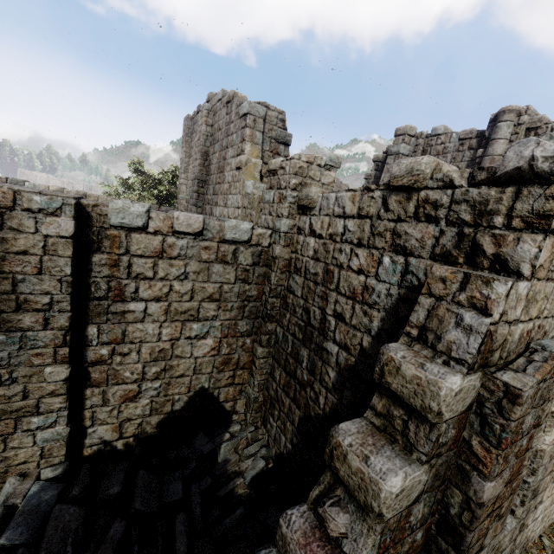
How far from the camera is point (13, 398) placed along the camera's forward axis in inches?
191

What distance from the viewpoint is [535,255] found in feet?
9.20

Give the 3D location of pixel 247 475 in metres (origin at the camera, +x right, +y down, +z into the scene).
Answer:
(-0.70, 4.67, 6.52)

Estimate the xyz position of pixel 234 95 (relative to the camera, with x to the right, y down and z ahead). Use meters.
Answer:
(-1.77, -7.50, 11.46)

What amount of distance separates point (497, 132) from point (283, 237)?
1050 centimetres

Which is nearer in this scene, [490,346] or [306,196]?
[490,346]

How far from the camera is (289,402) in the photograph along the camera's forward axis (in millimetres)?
6520

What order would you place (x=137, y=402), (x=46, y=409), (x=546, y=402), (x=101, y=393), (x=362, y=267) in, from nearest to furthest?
1. (x=546, y=402)
2. (x=362, y=267)
3. (x=46, y=409)
4. (x=101, y=393)
5. (x=137, y=402)

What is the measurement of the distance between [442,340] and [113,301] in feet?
18.6

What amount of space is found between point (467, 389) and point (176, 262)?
5359mm

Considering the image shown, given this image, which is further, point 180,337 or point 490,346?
point 180,337

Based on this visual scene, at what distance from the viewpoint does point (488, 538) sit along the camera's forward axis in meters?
3.38

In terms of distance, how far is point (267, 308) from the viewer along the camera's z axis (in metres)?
7.00

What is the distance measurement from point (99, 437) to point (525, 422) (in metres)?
7.51

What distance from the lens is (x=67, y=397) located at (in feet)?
17.3

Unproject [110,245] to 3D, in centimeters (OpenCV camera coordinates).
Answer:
(-318, -60, 529)

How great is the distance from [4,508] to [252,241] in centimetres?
642

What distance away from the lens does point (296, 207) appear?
21.8ft

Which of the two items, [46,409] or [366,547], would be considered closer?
[366,547]

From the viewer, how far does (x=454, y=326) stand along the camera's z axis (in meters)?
2.82

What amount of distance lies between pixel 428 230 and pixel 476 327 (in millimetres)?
1603

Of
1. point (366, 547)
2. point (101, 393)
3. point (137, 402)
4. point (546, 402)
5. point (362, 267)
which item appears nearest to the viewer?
point (366, 547)

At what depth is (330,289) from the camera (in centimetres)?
549
